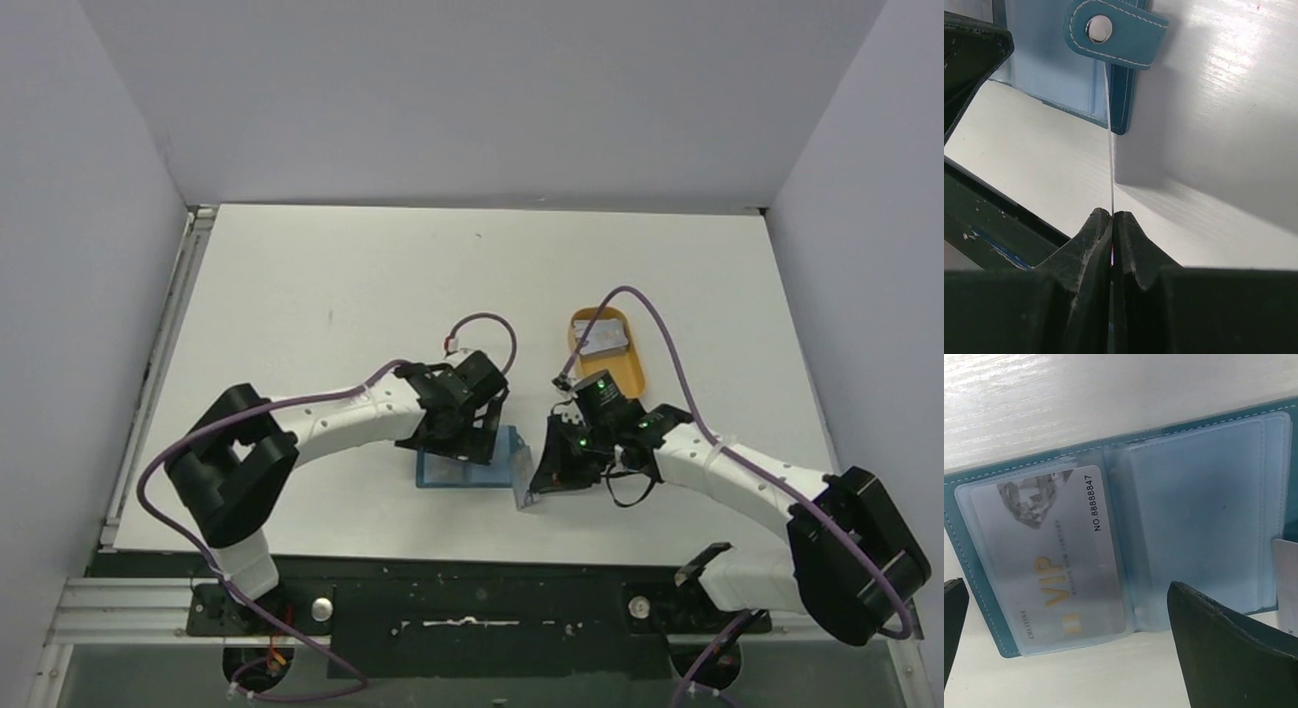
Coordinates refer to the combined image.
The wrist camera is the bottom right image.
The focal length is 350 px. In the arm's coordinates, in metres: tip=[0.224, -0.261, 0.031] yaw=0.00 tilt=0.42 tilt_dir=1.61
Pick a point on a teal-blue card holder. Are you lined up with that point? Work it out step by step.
Teal-blue card holder: pixel (946, 509)
Where the gripper would land: (1069, 572)
Error right in the picture ~ -0.058 m
Error up in the picture ~ 0.027 m
Picture right, in the arm's axes = (cos(yaw), sin(yaw)) = (cos(0.00), sin(0.00)) = (1.000, 0.000)
Picture up, in the arm's axes = (-sin(yaw), cos(yaw)) = (0.000, 1.000)
Move = error right * picture right + error up * picture up = -0.058 * (1.000, 0.000) + 0.027 * (0.000, 1.000) = (-0.058, 0.027) m
New position = tip + move = (0.224, -0.261) + (-0.058, 0.027) = (0.166, -0.234) m
Distance to move = sqrt((-0.058)**2 + 0.027**2) = 0.064 m
Lined up (within 0.02 m)? 0.064 >= 0.02, so no
